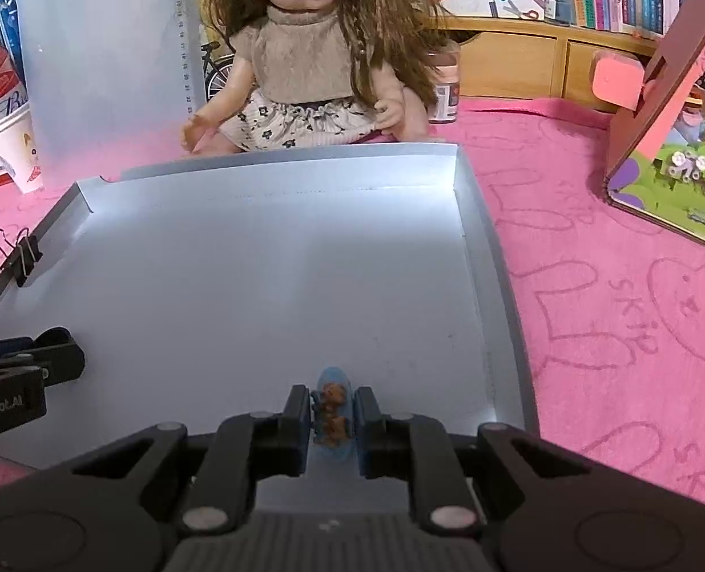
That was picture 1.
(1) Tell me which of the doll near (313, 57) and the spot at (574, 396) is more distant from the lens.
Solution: the doll near (313, 57)
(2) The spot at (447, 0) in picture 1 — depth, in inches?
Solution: 13 inches
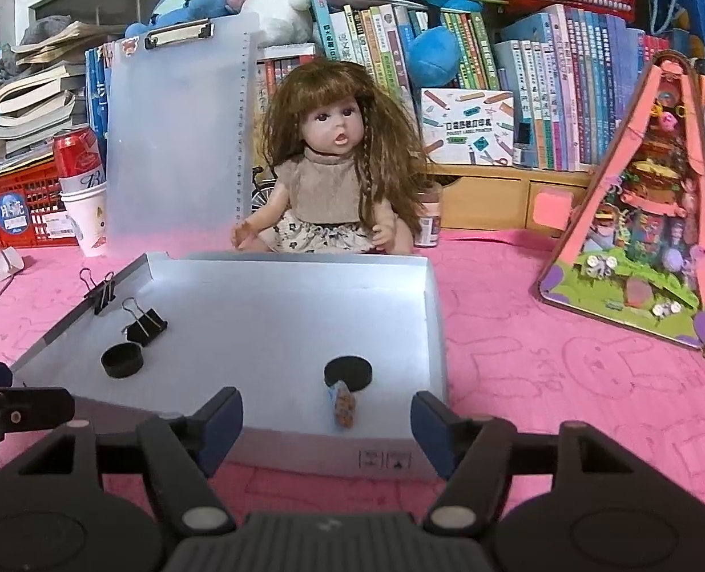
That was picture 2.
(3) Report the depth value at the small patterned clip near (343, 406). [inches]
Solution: 10 inches
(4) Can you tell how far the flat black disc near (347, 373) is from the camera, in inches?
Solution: 11 inches
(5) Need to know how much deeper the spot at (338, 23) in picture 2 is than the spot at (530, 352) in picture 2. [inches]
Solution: 7 inches
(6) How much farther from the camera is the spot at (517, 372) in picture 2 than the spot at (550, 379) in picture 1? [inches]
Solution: 5 inches
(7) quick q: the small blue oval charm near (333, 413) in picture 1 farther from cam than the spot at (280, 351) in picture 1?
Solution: no
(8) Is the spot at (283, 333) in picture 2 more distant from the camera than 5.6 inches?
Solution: yes
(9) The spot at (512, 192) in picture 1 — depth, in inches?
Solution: 11 inches
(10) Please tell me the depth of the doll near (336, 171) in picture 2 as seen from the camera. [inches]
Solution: 18 inches
